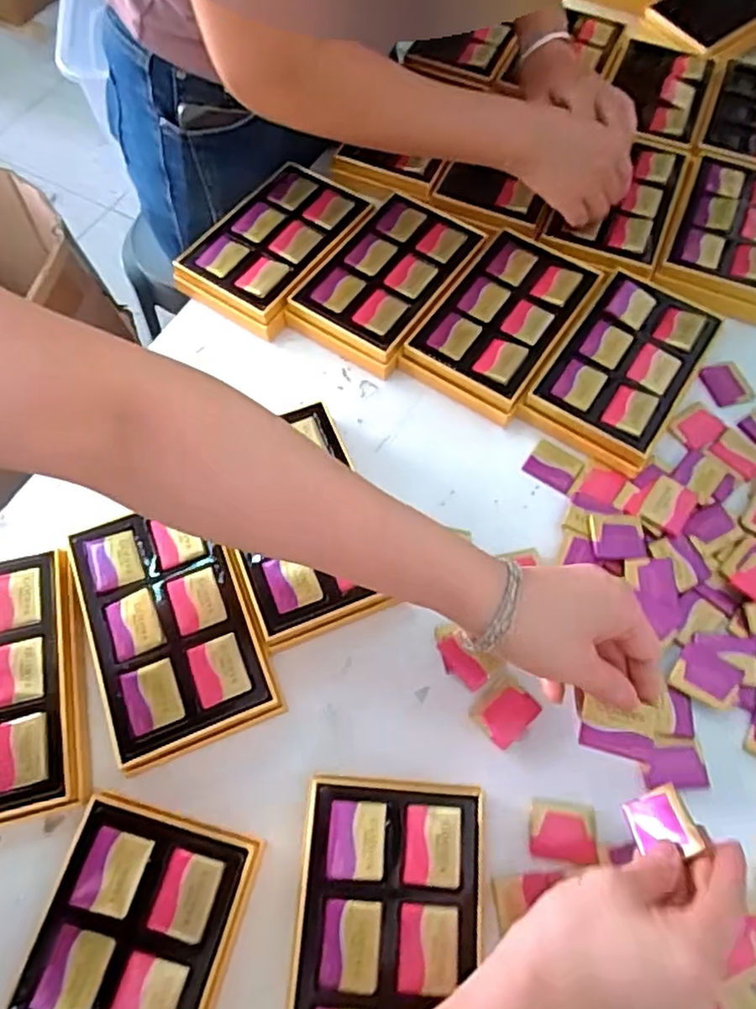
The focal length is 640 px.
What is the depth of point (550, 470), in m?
0.500
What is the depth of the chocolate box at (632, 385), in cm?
52.7
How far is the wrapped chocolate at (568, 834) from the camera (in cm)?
39.1
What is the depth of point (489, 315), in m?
0.532
